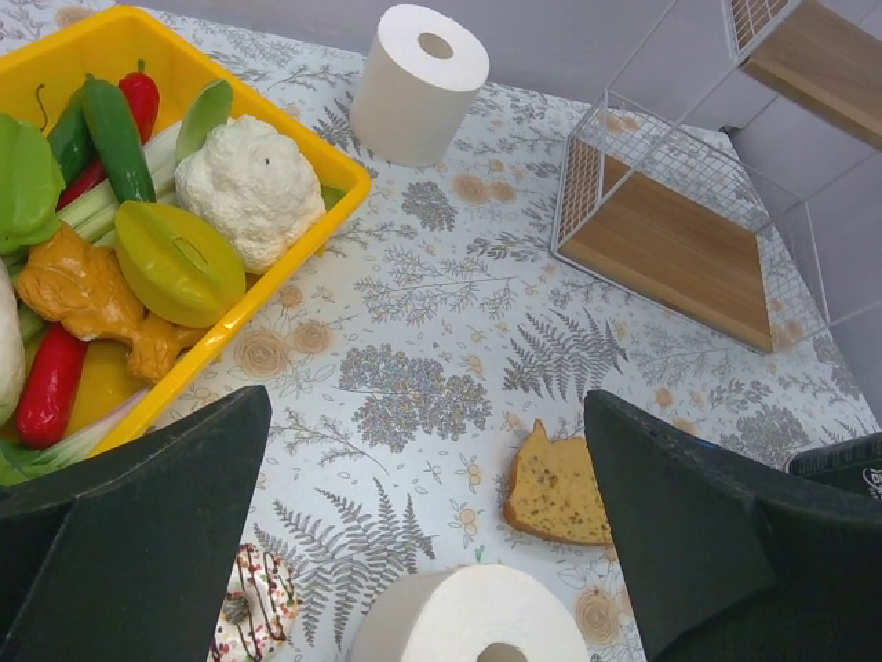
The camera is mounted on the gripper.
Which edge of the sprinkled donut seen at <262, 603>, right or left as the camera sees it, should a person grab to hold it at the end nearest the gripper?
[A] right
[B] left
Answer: A
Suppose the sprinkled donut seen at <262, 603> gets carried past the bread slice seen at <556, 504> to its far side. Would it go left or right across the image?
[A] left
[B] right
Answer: B
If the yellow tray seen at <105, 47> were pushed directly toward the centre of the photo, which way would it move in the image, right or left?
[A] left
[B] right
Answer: B
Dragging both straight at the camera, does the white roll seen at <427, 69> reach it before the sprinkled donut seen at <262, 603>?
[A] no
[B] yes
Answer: A
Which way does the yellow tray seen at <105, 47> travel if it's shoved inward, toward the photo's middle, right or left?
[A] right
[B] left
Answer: A
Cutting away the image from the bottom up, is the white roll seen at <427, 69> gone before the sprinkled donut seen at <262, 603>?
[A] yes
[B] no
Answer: B
